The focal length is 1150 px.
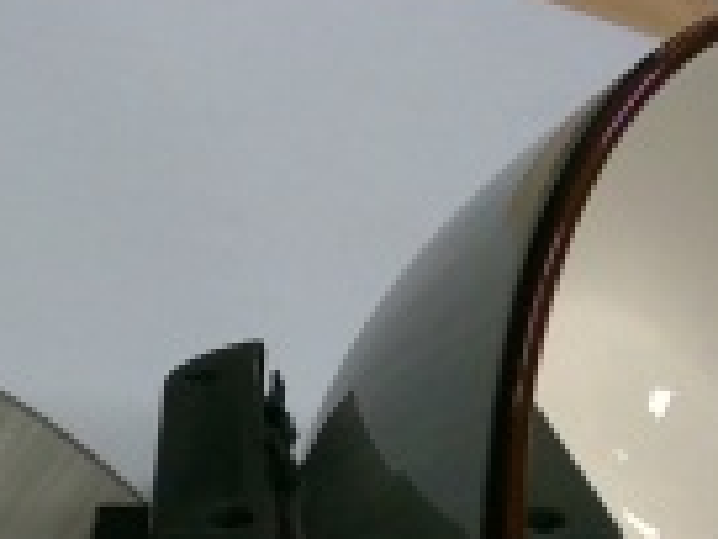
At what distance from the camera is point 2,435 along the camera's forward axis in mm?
190

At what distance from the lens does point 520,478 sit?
7.9 centimetres

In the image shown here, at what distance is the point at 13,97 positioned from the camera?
11.24 inches

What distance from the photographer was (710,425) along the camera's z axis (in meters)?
0.183

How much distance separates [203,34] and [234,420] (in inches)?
10.42

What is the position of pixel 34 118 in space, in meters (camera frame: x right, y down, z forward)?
(-0.081, -0.037, 0.284)

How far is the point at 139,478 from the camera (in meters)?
0.232

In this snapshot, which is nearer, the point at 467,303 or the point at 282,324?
the point at 467,303

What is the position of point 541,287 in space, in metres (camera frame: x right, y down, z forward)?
(0.013, 0.002, 0.087)

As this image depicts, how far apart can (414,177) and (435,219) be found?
0.017 metres

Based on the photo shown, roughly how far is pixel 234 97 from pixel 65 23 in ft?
0.171

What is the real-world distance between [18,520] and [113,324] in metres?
0.074

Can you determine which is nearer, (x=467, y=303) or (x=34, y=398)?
(x=467, y=303)

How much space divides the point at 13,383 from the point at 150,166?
3.38 inches

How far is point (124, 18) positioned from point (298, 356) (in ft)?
0.387

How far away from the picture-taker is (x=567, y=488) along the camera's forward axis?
90mm

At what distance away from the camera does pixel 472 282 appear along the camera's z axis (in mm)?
94

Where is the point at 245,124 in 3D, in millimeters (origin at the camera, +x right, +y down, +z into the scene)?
(-33, -41, 332)

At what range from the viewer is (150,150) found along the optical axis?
0.991 feet

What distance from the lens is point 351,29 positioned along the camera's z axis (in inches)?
15.71

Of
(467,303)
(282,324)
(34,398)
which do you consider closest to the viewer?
(467,303)

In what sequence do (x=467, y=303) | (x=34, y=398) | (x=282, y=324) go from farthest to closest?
(x=282, y=324), (x=34, y=398), (x=467, y=303)
